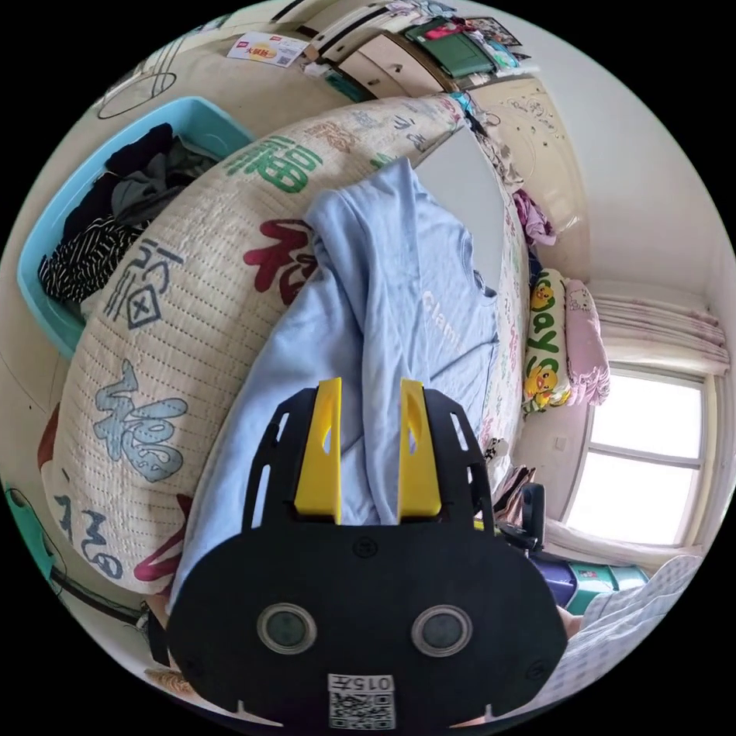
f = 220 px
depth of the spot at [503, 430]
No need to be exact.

958 mm.

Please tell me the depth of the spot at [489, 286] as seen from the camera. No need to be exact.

619 mm.

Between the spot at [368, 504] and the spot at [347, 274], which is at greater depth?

The spot at [368, 504].

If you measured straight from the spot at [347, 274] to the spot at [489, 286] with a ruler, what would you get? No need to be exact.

610 mm.

